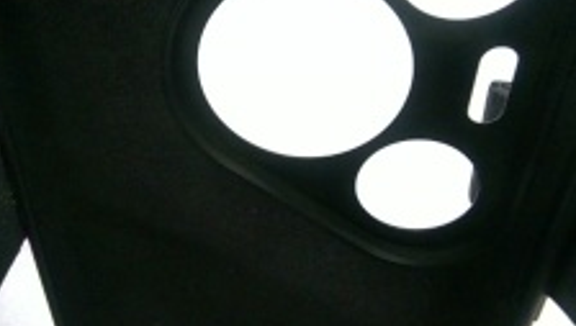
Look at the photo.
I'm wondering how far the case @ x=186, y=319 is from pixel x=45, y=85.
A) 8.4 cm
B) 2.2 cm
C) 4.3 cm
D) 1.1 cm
C)
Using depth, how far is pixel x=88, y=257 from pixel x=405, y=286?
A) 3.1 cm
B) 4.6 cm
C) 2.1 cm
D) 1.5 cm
B)
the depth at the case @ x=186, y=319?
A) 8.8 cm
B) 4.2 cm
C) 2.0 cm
A)
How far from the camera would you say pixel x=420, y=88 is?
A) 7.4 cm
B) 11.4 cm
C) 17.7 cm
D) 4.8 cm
A)
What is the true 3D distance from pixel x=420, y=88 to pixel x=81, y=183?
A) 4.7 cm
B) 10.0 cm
A)
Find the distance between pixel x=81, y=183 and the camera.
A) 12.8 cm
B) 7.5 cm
B)
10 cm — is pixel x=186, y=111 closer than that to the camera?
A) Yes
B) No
A)
